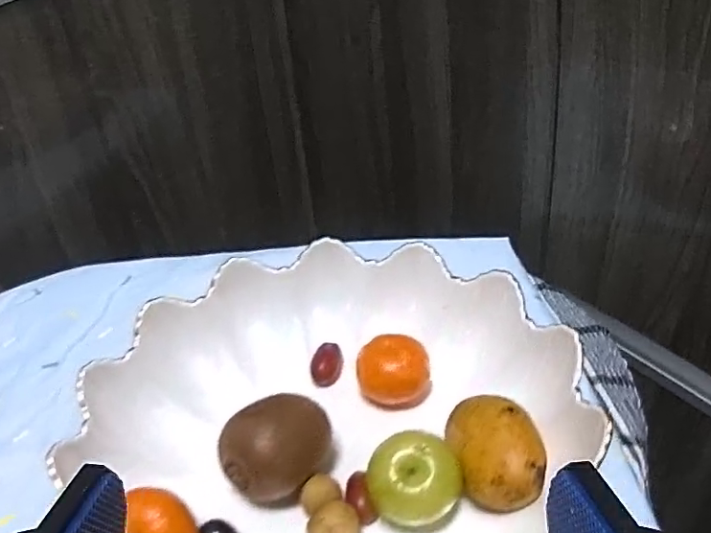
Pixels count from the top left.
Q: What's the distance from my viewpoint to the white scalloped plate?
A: ~392 millimeters
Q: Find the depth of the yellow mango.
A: ~278 millimeters
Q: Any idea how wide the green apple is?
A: ~48 millimeters
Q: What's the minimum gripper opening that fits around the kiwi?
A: ~63 millimeters
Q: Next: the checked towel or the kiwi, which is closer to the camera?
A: the kiwi
